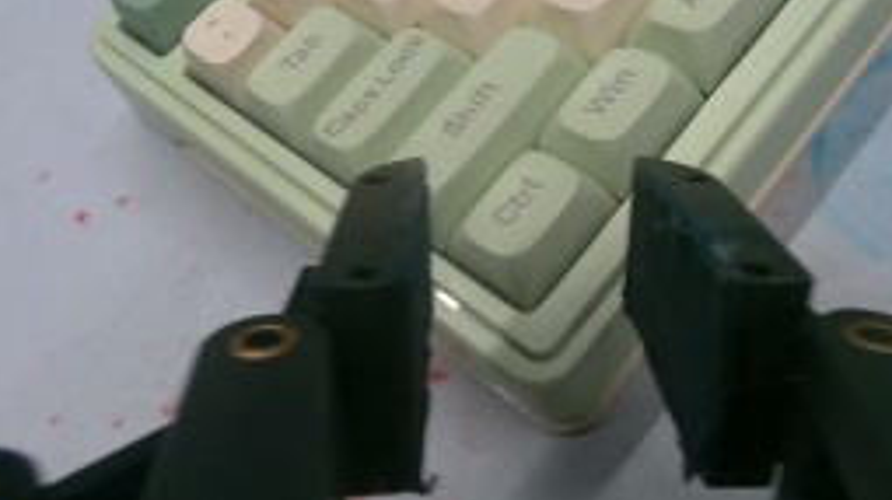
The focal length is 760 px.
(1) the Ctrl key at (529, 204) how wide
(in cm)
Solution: It's about 2.1 centimeters across.
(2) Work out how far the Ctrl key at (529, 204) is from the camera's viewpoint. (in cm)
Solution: Close to 11.5 centimeters.
